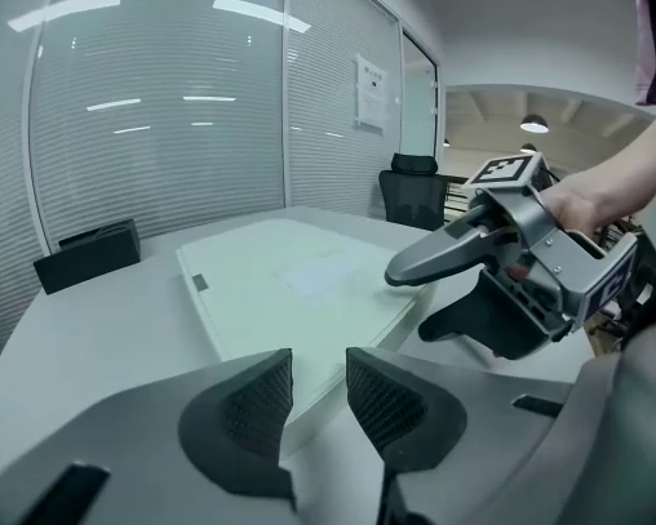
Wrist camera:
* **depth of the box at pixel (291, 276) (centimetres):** 19.7
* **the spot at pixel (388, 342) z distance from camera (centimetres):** 14.4
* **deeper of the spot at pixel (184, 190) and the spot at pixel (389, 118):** spot at pixel (389, 118)
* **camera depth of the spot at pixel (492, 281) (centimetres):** 15.2
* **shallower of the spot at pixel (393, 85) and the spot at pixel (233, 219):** spot at pixel (233, 219)
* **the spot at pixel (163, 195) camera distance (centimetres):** 56.2
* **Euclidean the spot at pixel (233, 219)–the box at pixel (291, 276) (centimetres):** 59.6
